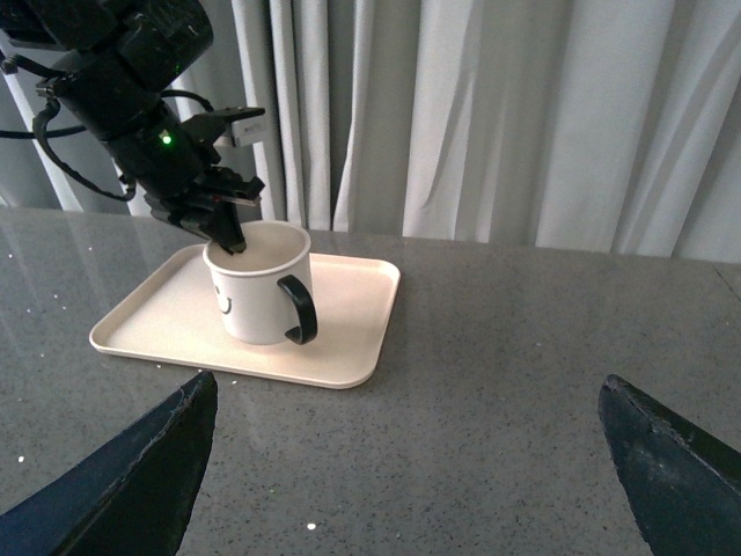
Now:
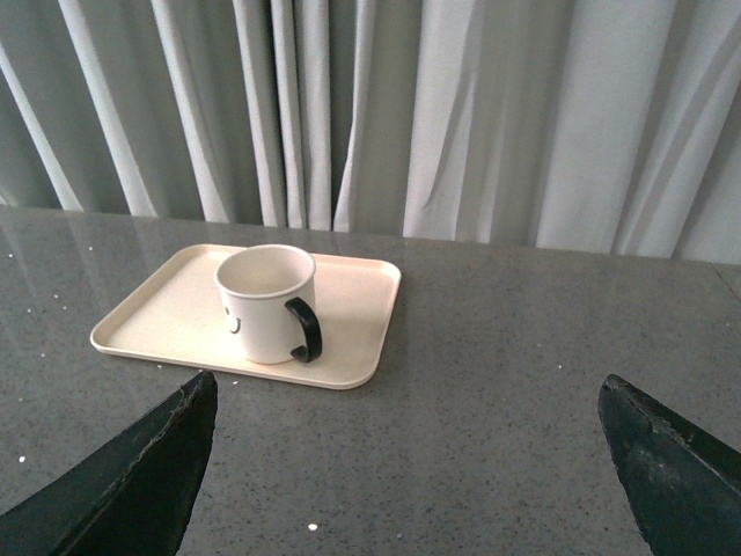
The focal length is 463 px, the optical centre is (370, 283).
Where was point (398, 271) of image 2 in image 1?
[398, 270]
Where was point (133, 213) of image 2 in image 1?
[133, 214]
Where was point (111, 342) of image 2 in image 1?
[110, 342]
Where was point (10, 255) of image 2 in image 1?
[10, 255]
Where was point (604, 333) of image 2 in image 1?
[604, 332]
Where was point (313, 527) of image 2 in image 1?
[311, 527]
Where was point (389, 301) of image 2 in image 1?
[388, 300]
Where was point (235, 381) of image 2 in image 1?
[234, 381]
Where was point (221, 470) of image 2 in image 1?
[220, 470]
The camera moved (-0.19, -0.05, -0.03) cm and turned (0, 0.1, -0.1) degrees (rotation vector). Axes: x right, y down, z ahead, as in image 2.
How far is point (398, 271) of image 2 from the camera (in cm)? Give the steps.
Match in image 1: (398, 270)
Lens distortion: small
Corrected for the turn = (398, 270) rotated by (0, -0.1, 0.1) degrees = (397, 270)
Parallax in x = 397 − 398 = -1 px, too small to triangulate
Estimated depth ≈ 57.3 cm
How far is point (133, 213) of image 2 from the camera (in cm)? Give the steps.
Match in image 1: (133, 214)
Lens distortion: small
Corrected for the turn = (133, 214) rotated by (0, -0.1, 0.1) degrees = (132, 214)
Parallax in x = 132 − 133 = -1 px, too small to triangulate
Estimated depth ≈ 75.9 cm
